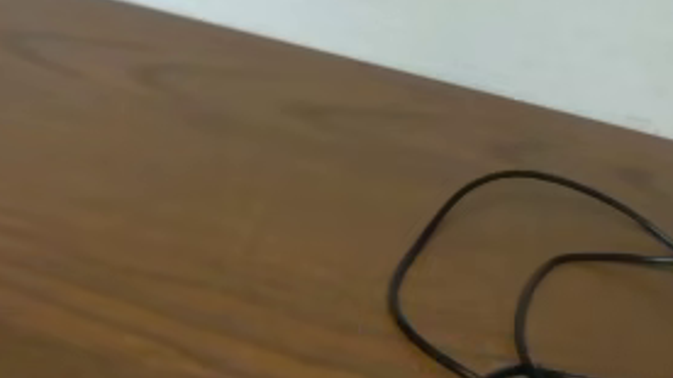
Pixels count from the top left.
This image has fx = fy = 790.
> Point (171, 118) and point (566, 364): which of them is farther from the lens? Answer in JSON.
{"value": "point (171, 118)"}
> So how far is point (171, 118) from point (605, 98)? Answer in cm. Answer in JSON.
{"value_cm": 30.9}
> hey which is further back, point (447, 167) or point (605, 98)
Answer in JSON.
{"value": "point (605, 98)"}
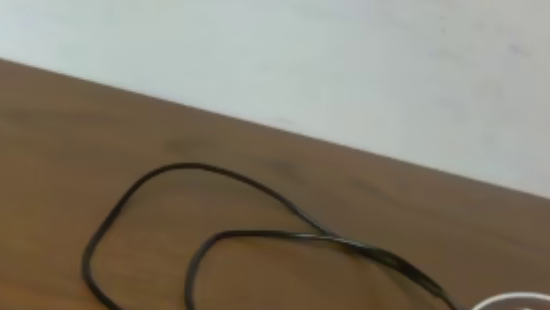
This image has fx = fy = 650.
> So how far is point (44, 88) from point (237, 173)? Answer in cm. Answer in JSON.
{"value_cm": 18.6}
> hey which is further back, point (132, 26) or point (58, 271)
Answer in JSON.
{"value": "point (132, 26)"}
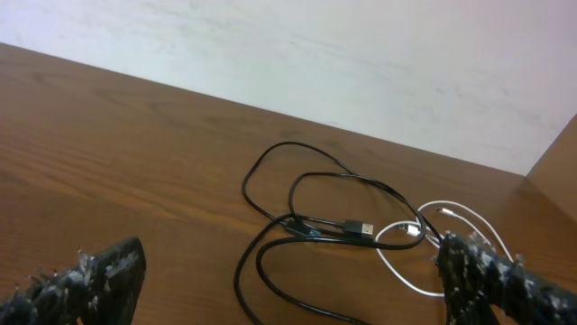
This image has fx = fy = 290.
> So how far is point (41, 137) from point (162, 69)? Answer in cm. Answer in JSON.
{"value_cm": 26.9}
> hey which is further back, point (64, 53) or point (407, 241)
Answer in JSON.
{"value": "point (64, 53)"}
